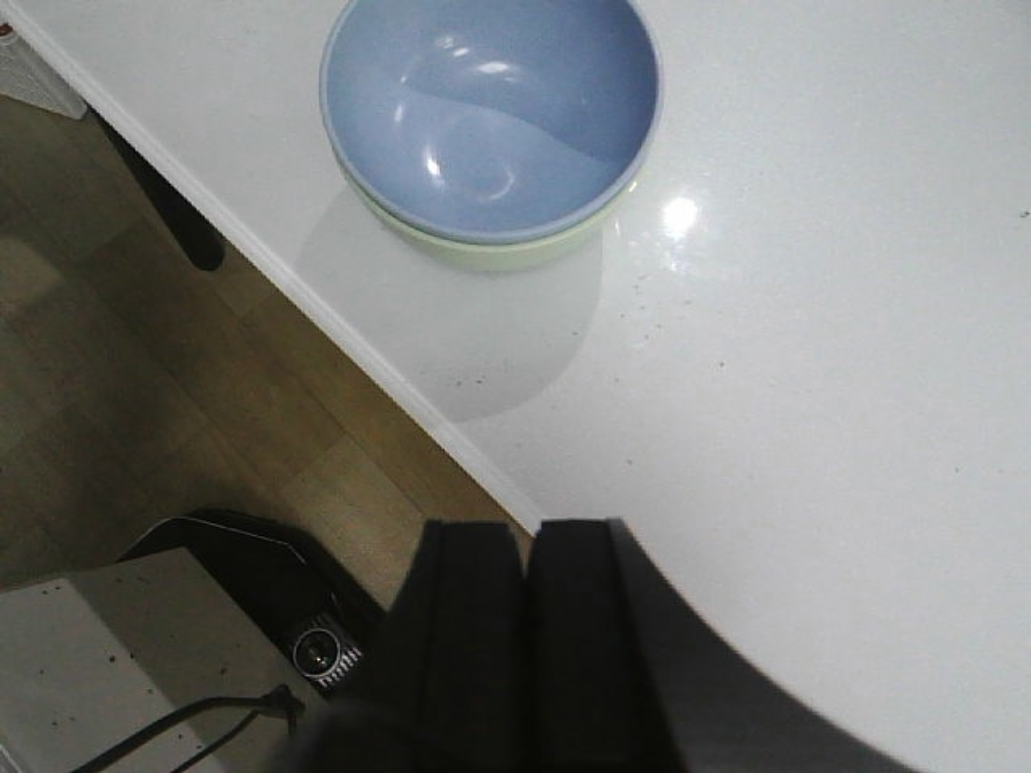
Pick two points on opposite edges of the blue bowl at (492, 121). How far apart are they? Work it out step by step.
Real size ≈ 12.8 cm
Edges: (324, 122), (654, 122)
Apparent size = 654 - 324 = 330 px
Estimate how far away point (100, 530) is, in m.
1.11
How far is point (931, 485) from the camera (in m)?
0.33
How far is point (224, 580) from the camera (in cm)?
92.6
